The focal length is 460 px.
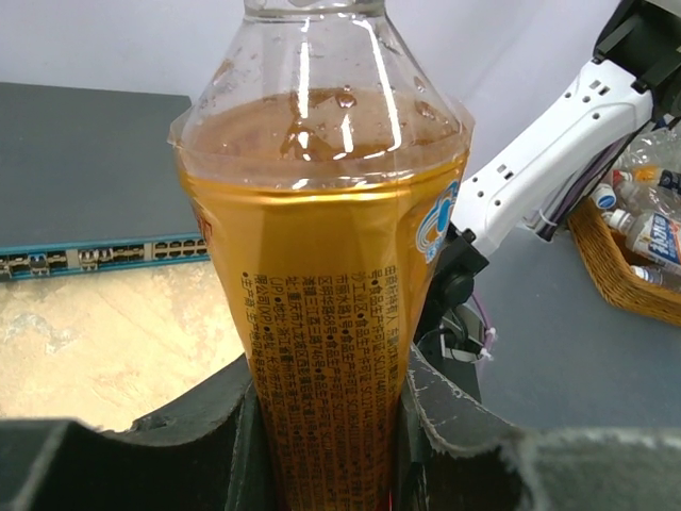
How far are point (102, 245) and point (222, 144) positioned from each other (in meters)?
0.426

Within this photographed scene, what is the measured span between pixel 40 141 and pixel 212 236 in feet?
1.811

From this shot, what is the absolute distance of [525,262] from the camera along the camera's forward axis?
2.262 ft

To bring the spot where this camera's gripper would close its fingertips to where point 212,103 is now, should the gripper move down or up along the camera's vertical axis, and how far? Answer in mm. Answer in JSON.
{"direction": "up", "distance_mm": 52}

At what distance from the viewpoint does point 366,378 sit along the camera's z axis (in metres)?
0.090

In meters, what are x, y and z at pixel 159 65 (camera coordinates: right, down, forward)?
(-0.257, -0.270, 0.664)

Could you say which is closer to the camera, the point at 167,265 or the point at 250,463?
the point at 250,463

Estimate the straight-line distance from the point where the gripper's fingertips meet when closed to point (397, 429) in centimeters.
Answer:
6.7

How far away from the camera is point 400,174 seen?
0.075 meters

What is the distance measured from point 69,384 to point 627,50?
53.0 cm

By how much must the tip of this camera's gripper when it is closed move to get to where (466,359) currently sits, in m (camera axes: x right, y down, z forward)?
(0.144, 0.094, 0.371)

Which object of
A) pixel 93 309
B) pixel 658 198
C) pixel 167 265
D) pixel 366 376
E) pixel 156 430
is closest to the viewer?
pixel 156 430

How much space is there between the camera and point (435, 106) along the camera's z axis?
82mm

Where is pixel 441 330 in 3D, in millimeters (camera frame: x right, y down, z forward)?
(115, 86, 520)

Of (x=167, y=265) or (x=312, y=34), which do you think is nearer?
(x=312, y=34)

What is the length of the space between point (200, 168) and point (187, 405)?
4.2cm

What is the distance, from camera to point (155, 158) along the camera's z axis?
0.560m

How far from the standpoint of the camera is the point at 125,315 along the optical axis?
1.473 feet

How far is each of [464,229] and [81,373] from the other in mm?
360

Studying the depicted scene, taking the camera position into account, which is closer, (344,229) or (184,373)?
(344,229)

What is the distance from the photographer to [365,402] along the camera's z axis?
0.303 feet

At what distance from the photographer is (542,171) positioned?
1.271ft

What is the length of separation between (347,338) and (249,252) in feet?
0.078

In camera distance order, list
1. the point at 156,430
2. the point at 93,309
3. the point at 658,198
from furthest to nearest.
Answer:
the point at 658,198, the point at 93,309, the point at 156,430

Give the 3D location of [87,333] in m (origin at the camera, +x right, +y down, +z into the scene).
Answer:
(-0.229, 0.071, 0.426)

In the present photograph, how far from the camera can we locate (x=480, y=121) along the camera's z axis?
67.8cm

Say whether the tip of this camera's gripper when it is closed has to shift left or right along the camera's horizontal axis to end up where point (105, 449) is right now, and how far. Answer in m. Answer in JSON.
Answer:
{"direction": "left", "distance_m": 0.021}
